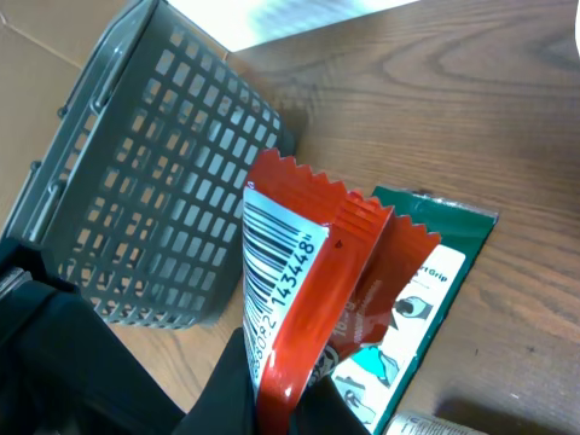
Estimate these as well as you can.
Shift needed to aim at the barcode near (284, 237), excluding any forward motion in m?
=> 0.004 metres right, then 0.037 metres up.
If the gripper moves 0.7 metres in the direction it points, is it still short of the grey basket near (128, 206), or not? Reply YES or NO.
=> NO.
My fingers vs the grey basket: how far apart, left to right in m?
=> 0.153 metres left.
Measure how far the red stick packet sits above or below the gripper's centerline in the wrist view. [m]
=> 0.036 metres up.
What lateral correction lines the TCP up with the red stick packet in m?
=> 0.013 metres right.
